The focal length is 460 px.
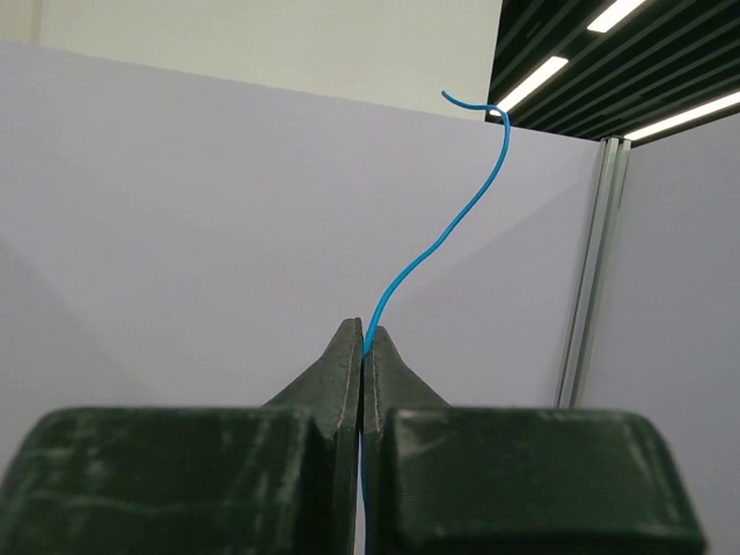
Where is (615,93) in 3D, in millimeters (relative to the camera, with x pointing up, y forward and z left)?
(1185, 2886, -1580)

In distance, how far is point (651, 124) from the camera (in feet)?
10.030

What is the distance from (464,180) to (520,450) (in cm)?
71.5

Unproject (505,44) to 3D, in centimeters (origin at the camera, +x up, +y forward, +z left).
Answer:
(140.5, 271.4, -81.8)

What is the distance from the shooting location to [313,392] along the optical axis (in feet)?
0.287

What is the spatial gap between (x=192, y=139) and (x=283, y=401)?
701mm

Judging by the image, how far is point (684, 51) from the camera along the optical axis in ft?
7.757

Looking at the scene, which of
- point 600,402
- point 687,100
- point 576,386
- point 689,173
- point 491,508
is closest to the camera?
point 491,508

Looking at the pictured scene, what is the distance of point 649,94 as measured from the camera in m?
2.837

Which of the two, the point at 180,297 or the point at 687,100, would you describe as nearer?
the point at 180,297

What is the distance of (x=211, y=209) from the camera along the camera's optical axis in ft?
2.286

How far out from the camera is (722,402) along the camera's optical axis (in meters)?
0.451

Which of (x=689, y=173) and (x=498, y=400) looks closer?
(x=689, y=173)

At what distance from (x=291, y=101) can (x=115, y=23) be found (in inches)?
13.48

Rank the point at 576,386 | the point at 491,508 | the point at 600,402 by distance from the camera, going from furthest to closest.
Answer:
the point at 576,386 > the point at 600,402 > the point at 491,508

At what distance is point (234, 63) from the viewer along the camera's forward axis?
2.522 feet

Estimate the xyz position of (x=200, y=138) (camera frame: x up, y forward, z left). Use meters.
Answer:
(0.213, 0.694, 0.260)

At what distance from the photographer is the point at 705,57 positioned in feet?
7.848

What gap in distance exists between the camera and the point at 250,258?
701mm

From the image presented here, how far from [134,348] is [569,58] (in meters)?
2.832

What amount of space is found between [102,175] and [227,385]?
1.225 feet

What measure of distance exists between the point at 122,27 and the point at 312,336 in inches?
23.83

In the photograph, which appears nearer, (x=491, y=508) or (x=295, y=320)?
(x=491, y=508)
